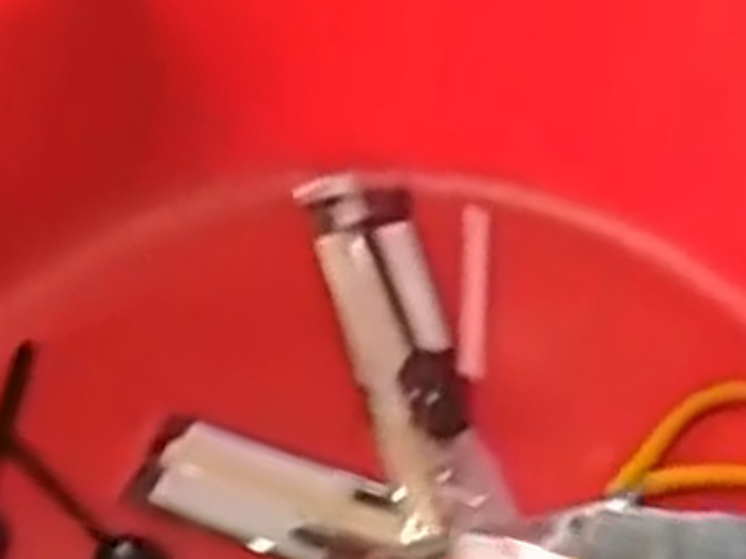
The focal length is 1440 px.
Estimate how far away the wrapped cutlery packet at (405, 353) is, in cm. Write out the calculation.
Edges: (342, 175), (464, 530)
True size ≈ 17.2 cm
Size in pixels = √((464 - 342)² + (530 - 175)²) = 375 px
Depth = focal length × true size / size in pixels = 1440 × 17.2 / 375 = 66.0 cm
